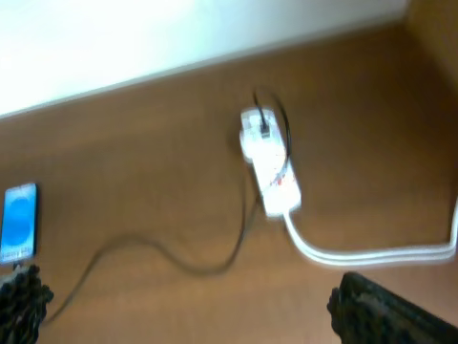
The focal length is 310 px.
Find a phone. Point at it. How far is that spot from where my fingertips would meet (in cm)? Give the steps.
Where the fingertips would meet: at (191, 284), depth ≈ 9.5 cm
Phone: at (19, 220), depth ≈ 62.8 cm
Forward = object depth - fingertip depth = 62.8 - 9.5 = 53.3 cm
Right of the fingertips ≈ -35.1 cm
Down from the fingertips ≈ 6.6 cm
Distance = sqrt(forward^2 + right^2 + down^2) = sqrt(53.3^2 + (-35.1)^2 + 6.6^2) = 64.2 cm
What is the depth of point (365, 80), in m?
0.653
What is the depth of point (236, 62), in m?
0.735
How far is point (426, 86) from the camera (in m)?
0.623
